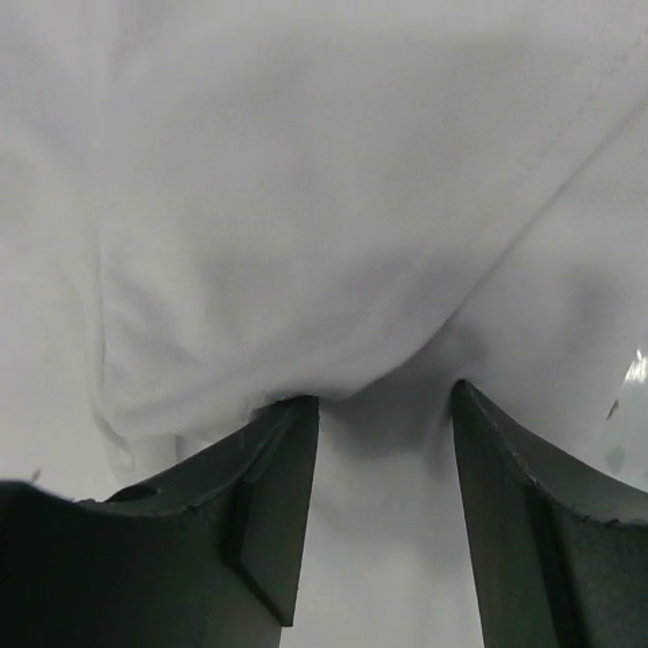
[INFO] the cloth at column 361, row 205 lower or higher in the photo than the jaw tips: higher
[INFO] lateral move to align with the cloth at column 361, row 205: left by 0.6 centimeters
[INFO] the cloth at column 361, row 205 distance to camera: 13.9 centimeters
